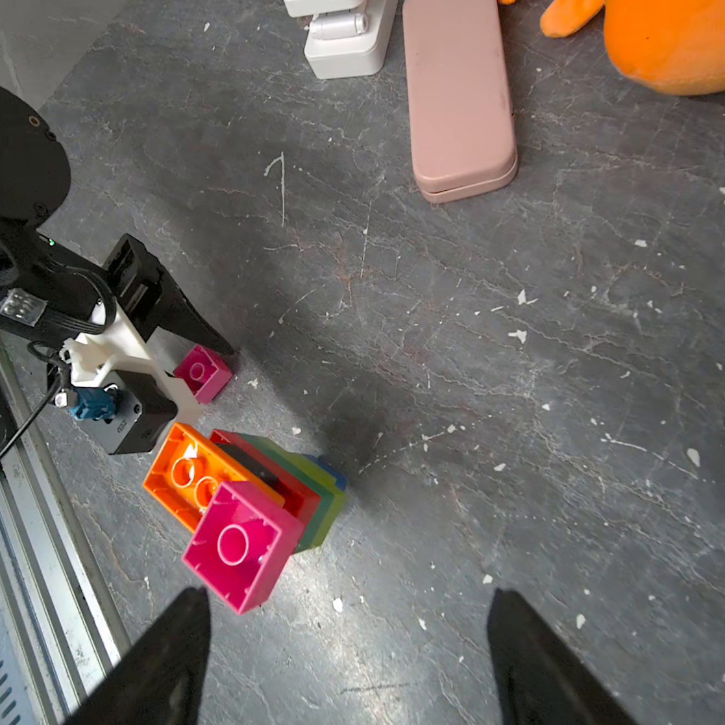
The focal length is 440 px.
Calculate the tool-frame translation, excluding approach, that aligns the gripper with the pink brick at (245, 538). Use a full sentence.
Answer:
The in-plane displacement from the gripper axis to the pink brick at (245, 538) amounts to 4.1 centimeters to the left and 3.8 centimeters down.
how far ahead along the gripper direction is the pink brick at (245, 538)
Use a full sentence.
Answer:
Moving straight along its axis, the tool tip reaches the level of the pink brick at (245, 538) after 5.3 centimeters.
